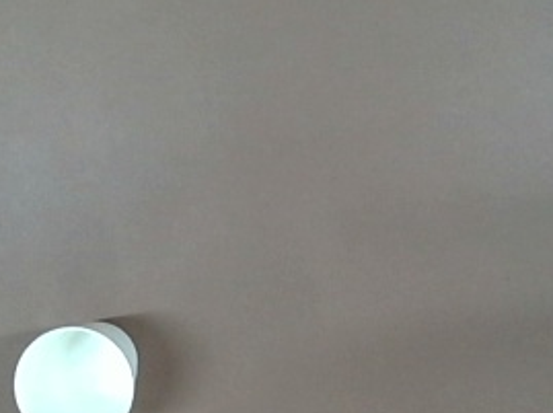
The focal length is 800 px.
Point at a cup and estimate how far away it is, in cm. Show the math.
Position in the image: (72, 383)
Endpoints: (15, 384), (134, 384)
Span in pixels = 134 - 15 = 119 px
Physical span ≈ 7.6 cm
Depth = focal length · physical span / span in pixels = 800 · 7.6 / 119 = 51.1 cm
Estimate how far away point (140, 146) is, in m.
0.568
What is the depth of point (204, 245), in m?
0.578
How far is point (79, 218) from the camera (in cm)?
57.4
